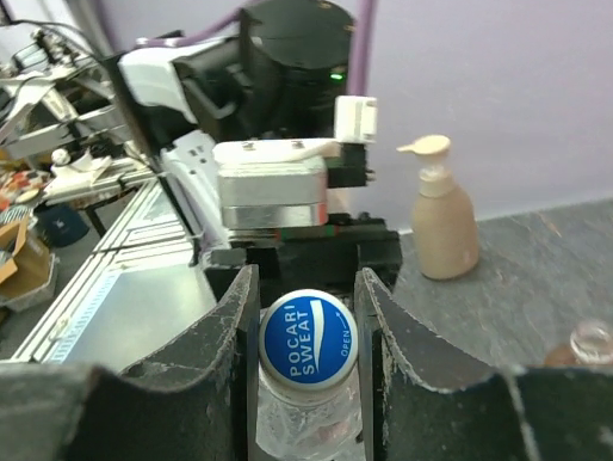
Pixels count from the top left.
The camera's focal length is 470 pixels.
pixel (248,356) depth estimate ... 0.084 meters
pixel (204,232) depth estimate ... 0.904 meters
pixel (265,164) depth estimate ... 0.179 meters
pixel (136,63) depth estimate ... 0.449 meters
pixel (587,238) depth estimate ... 0.658 meters
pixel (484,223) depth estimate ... 0.751 meters
